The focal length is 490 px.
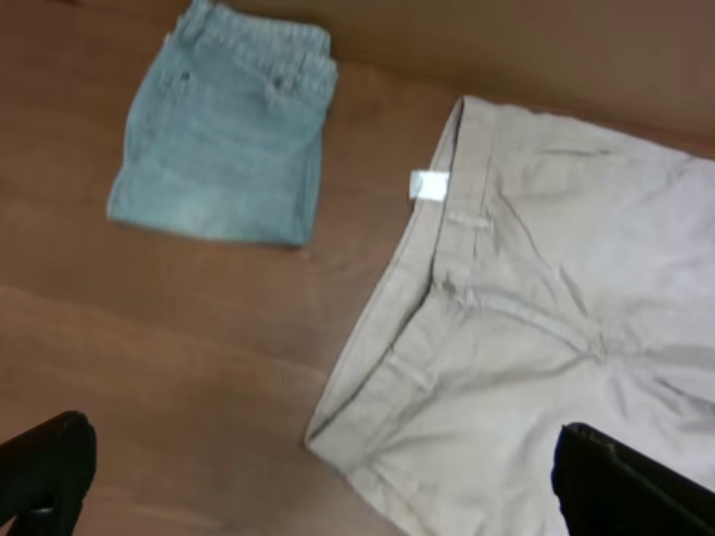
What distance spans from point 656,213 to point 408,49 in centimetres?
34.2

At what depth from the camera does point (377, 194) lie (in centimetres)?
55.9

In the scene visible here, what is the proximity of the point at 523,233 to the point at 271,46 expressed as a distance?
0.352m

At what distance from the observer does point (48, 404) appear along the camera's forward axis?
1.553 ft

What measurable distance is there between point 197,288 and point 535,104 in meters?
0.461

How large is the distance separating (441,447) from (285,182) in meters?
0.313

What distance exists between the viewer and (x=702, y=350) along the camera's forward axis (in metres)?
0.535

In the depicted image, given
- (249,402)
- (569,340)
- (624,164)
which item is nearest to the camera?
(249,402)

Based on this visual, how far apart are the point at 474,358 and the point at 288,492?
23.2 centimetres

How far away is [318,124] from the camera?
54.1 cm

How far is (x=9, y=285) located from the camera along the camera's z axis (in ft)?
1.648

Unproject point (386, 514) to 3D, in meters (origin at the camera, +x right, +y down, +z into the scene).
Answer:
(0.028, 0.239, 0.469)

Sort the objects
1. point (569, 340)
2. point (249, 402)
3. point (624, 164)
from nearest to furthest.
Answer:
point (249, 402) → point (569, 340) → point (624, 164)

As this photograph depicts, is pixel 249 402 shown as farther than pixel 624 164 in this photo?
No

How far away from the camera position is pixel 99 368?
48.7cm

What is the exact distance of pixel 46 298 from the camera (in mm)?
502

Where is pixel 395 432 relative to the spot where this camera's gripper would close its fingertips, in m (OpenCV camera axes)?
(0.044, 0.132, 0.396)

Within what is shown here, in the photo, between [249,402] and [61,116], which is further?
[61,116]

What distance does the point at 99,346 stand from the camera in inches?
19.39

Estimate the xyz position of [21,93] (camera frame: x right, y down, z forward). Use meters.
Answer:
(-0.412, -0.215, 0.565)

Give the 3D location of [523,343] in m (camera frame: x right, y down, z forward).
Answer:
(0.175, 0.080, 0.524)

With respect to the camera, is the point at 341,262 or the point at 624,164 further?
the point at 624,164

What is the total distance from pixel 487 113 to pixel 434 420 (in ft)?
1.198

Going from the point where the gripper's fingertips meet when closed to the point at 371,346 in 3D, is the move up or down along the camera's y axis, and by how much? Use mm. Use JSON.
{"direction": "down", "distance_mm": 48}

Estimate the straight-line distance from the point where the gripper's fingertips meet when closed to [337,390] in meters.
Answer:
0.413

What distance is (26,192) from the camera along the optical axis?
531 millimetres

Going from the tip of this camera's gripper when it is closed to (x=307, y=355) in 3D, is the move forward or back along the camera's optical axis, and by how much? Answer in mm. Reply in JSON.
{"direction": "forward", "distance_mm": 410}
